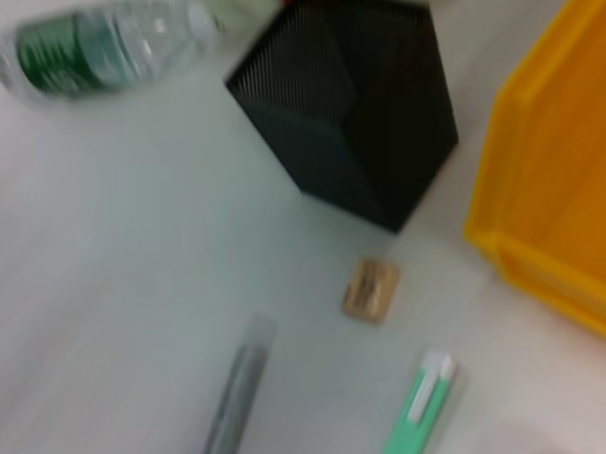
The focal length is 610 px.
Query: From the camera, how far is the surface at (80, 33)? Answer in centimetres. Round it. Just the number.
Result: 44
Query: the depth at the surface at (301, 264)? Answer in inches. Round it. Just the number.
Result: 14
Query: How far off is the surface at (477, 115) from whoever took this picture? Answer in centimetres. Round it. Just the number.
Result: 36
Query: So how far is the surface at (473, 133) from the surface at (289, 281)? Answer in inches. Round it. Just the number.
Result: 5
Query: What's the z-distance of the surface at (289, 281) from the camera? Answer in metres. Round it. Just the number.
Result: 0.35
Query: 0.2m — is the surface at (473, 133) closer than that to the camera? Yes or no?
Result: No.
